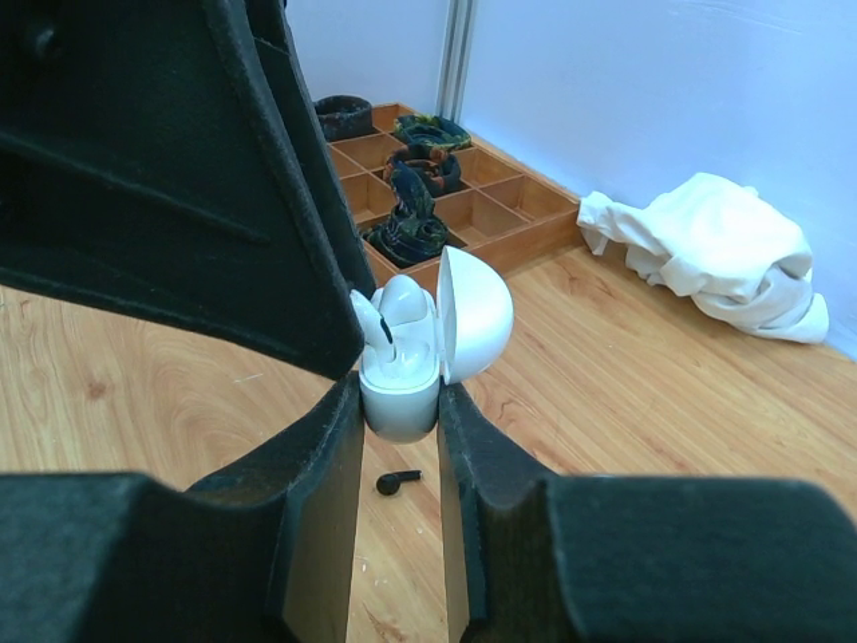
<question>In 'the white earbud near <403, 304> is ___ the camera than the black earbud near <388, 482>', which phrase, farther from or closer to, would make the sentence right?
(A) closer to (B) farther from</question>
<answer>A</answer>
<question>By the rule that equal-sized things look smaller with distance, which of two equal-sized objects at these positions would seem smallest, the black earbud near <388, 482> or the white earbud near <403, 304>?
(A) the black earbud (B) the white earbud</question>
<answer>A</answer>
